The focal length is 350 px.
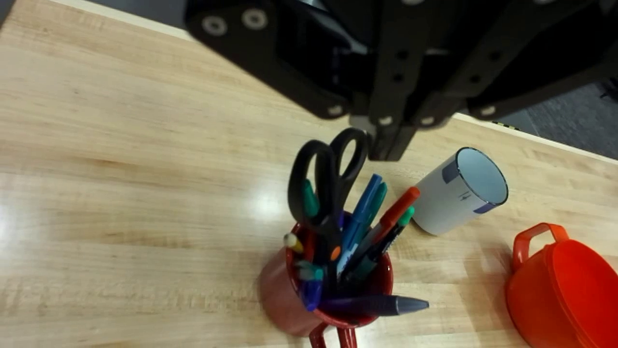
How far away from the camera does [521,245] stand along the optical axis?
439 millimetres

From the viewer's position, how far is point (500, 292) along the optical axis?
420mm

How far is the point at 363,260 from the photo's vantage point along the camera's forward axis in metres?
0.230
